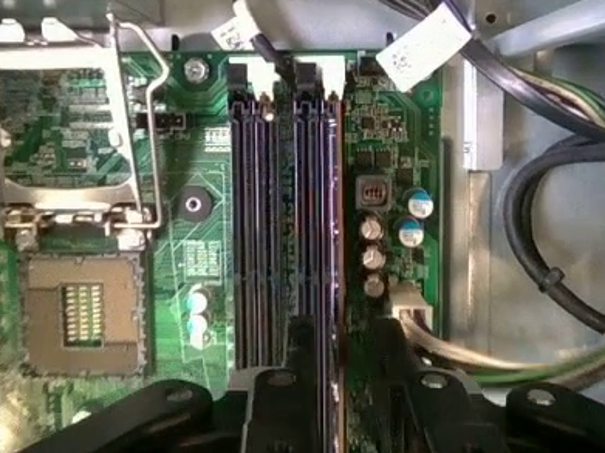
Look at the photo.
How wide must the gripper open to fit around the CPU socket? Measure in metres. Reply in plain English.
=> Roughly 0.039 m.
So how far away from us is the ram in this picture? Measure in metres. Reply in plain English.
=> 0.185 m or so.
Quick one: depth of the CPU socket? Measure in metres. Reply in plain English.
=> The camera is 0.202 m from the CPU socket.
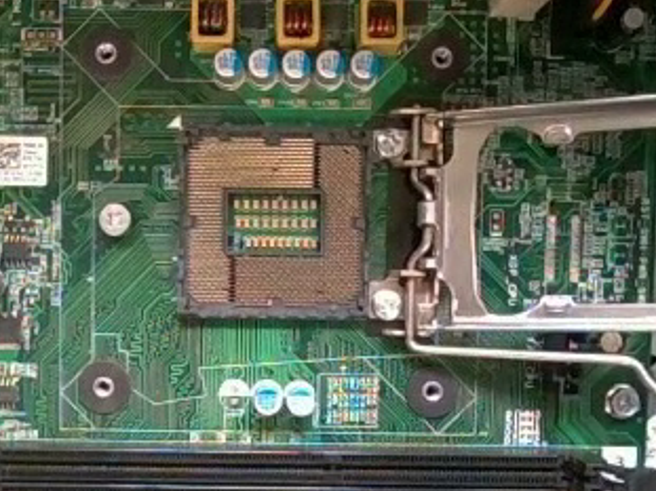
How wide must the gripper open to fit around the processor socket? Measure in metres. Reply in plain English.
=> Roughly 0.040 m.
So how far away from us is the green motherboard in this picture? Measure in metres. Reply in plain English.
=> 0.190 m or so.
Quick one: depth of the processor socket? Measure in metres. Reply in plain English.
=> The camera is 0.187 m from the processor socket.
